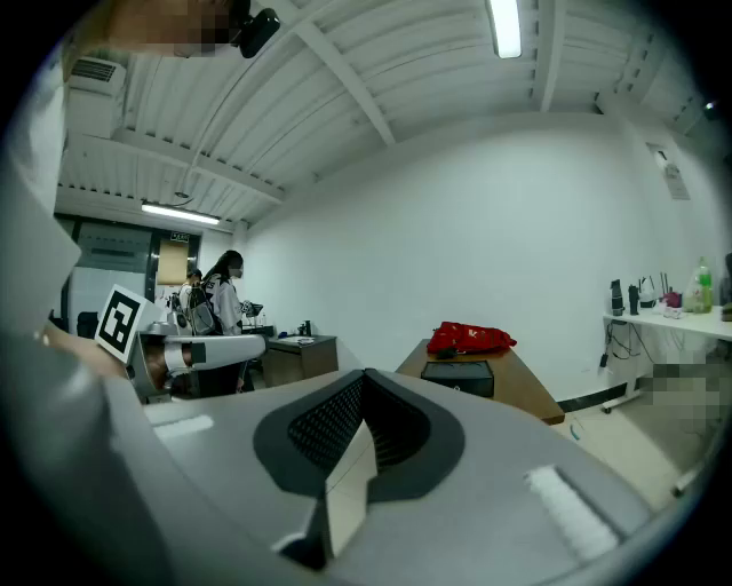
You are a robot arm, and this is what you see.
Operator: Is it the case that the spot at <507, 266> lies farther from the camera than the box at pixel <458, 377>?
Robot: Yes
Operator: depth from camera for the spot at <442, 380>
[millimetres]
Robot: 511 millimetres
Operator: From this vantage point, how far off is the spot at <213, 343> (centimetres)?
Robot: 13.3 centimetres
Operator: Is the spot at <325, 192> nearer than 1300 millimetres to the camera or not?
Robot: No
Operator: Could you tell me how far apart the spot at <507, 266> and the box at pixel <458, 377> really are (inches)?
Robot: 40.6 inches
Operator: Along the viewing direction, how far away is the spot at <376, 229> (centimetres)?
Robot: 159.8 centimetres
